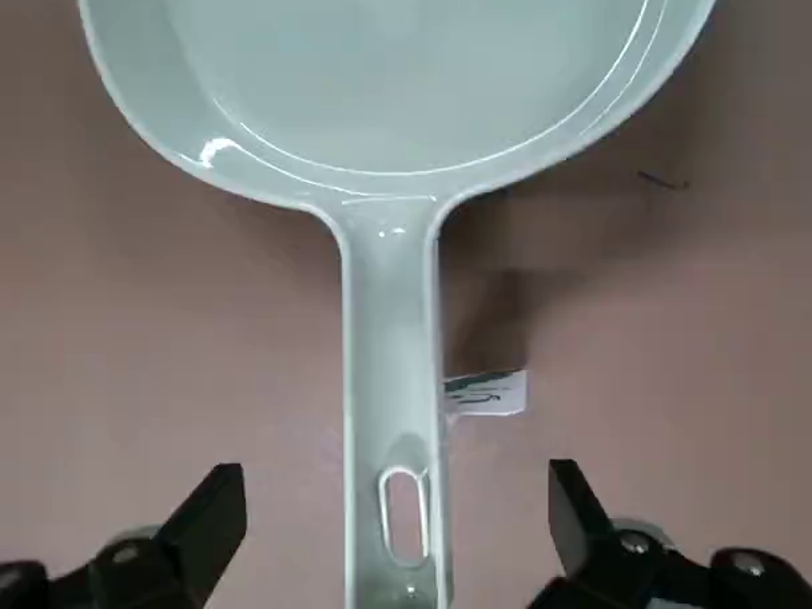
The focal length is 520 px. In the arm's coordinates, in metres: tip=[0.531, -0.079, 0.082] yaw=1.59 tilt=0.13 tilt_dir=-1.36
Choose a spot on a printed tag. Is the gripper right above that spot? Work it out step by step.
Printed tag: at (485, 394)
Spot straight below the gripper: (400, 471)
Gap right in the image ~ 0.023 m
Gap up in the image ~ -0.001 m
Image right, in the arm's axes = (cos(yaw), sin(yaw)) = (cos(1.59), sin(1.59)) = (-0.019, 1.000)
Image up, in the arm's axes = (-sin(yaw), cos(yaw)) = (-1.000, -0.019)
Move = gap right * image right + gap up * image up = 0.023 * (-0.019, 1.000) + (-0.001) * (-1.000, -0.019) = (0.001, 0.023) m
New position = tip + move = (0.531, -0.079) + (0.001, 0.023) = (0.532, -0.056) m
Length of the move = sqrt(0.001**2 + 0.023**2) = 0.023 m
Lined up (within 0.02 m)? 0.023 >= 0.02, so no
